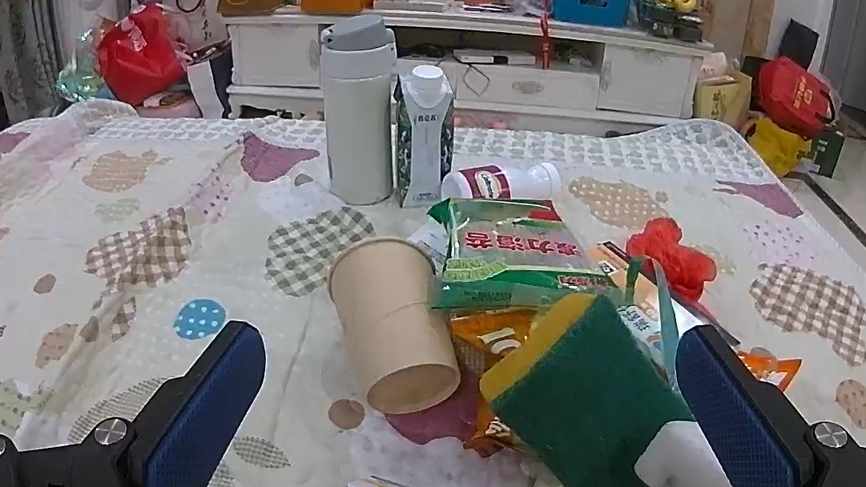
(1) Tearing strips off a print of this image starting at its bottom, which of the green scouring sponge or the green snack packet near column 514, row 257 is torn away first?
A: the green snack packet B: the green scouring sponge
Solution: B: the green scouring sponge
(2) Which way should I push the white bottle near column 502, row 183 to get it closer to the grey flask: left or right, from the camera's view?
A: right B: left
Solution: B: left
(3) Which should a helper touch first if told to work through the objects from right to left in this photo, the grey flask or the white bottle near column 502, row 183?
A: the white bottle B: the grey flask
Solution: A: the white bottle
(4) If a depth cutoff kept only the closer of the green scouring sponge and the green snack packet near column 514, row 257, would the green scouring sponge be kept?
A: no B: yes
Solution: B: yes
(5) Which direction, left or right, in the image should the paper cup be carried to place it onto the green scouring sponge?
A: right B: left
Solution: A: right
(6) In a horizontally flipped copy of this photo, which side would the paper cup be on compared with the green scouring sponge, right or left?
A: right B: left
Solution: A: right
